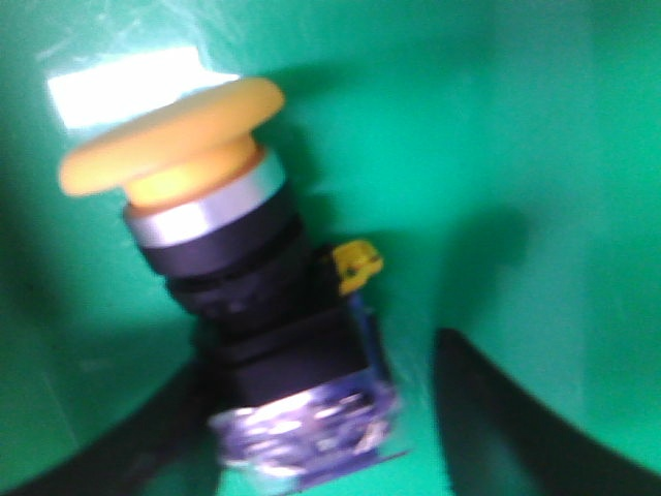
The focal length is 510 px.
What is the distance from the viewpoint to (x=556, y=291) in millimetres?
125

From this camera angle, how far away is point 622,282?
12.5cm

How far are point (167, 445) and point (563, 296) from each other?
3.75 inches

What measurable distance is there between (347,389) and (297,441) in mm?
14

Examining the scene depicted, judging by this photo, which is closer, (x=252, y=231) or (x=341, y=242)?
(x=252, y=231)

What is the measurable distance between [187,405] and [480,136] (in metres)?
0.08

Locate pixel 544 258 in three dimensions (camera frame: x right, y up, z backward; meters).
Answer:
(0.052, -0.005, -0.122)

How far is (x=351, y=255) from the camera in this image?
0.363ft

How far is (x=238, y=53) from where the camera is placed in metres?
0.10

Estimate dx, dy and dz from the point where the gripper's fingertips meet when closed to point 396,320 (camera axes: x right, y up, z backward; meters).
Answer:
(0.014, 0.011, -0.008)

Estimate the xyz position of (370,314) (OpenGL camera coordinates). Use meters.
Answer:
(0.009, -0.017, -0.112)

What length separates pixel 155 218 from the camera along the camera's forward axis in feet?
0.26

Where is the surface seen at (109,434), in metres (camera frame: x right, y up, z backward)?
(-0.033, -0.031, -0.079)

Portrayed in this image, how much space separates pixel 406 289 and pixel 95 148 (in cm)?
7.6

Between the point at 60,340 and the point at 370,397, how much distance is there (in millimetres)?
75

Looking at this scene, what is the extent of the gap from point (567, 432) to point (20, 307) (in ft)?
0.38

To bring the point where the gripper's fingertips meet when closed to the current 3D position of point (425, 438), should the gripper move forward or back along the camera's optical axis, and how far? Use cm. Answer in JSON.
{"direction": "forward", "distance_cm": 2.1}

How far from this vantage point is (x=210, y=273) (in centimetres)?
8.5

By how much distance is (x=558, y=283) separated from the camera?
124mm

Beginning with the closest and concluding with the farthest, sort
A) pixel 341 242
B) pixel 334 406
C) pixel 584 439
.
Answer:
pixel 584 439, pixel 334 406, pixel 341 242

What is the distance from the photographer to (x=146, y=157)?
71 millimetres

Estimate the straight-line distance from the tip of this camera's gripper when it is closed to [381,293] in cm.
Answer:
2.1

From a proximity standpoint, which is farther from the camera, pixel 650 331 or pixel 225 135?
pixel 650 331

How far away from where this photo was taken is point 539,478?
84 millimetres

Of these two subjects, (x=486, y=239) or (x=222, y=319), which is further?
(x=486, y=239)

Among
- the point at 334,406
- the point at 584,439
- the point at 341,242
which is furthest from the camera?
the point at 341,242

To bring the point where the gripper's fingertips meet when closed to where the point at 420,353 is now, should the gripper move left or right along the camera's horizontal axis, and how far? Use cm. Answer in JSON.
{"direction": "right", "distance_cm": 2.1}
